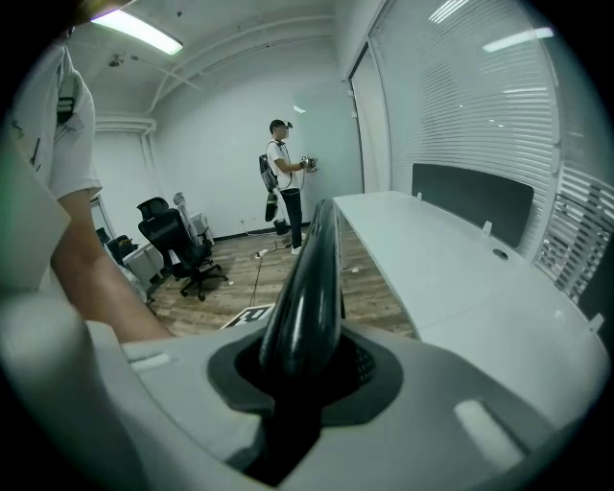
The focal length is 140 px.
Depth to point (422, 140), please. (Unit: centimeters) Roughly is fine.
Looks like 66 cm.

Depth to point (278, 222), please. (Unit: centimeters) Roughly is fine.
That's 257 cm.

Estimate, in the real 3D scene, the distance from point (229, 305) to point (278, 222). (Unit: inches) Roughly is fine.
Somewhere around 66 in.

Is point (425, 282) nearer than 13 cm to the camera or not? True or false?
false

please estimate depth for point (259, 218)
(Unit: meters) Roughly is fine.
Depth: 2.65 m.

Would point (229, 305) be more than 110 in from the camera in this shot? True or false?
false

